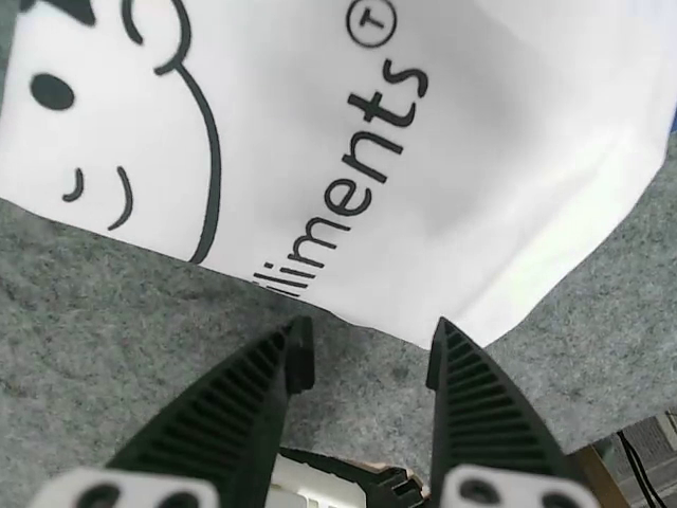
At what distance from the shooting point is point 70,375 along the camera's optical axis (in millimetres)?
232

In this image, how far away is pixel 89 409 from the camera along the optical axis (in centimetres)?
23.9

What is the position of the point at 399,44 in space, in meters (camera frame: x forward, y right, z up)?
(0.114, 0.012, 0.050)

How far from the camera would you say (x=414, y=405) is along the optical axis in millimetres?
238

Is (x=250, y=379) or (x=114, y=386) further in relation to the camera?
(x=114, y=386)

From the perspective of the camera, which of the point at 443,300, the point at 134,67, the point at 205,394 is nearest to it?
the point at 205,394

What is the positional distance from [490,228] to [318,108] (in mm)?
59

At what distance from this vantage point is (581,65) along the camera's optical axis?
11.7 cm

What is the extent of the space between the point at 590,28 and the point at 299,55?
0.07 meters

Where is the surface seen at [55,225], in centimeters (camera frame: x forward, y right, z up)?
(20.4, -12.5, 1.2)

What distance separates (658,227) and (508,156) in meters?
0.12

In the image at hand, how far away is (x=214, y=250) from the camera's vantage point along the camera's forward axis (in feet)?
0.47

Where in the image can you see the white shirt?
(349,139)

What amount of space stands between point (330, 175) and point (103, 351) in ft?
0.53

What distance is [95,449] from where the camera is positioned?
24.9cm

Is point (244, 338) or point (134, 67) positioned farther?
point (244, 338)

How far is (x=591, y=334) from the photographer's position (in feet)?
0.73

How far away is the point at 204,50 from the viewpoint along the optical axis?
11.9 centimetres
